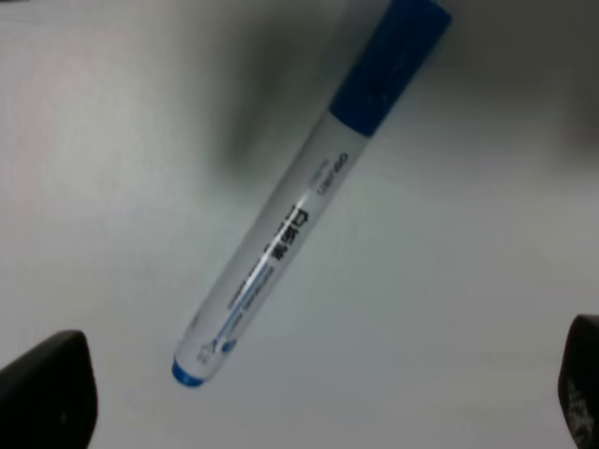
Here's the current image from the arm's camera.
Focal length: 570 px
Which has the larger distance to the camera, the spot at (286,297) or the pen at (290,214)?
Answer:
spot at (286,297)
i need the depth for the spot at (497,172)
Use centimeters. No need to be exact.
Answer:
18
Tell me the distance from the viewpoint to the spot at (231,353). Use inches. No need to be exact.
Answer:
8
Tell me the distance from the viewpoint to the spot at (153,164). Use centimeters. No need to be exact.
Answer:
18
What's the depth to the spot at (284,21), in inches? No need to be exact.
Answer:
6
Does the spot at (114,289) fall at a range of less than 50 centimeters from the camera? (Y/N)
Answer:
Y
